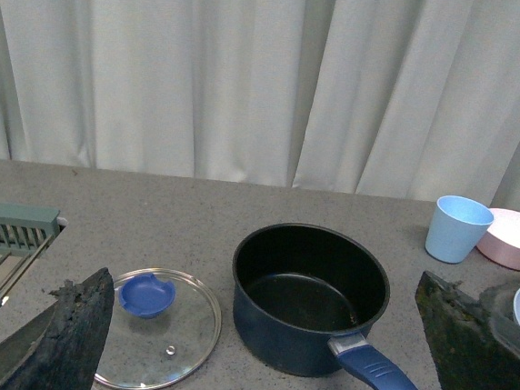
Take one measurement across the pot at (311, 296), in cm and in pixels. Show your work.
Actual size ≈ 13.9 cm
Edge pixels: (323, 375), (376, 259)
Size in pixels = √((376 - 323)² + (375 - 259)²) = 128 px
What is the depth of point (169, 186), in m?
0.70
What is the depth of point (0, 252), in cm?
61.9
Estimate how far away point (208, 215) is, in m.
0.63
